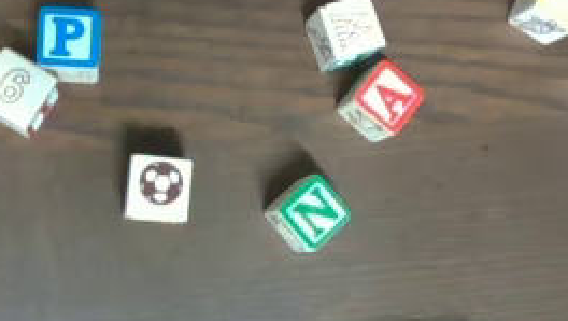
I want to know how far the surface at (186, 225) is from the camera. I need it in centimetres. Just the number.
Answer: 36.7
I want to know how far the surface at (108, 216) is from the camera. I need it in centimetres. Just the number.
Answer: 35.8
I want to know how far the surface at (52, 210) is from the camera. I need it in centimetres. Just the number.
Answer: 35.1
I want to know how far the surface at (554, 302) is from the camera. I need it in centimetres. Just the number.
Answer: 41.6
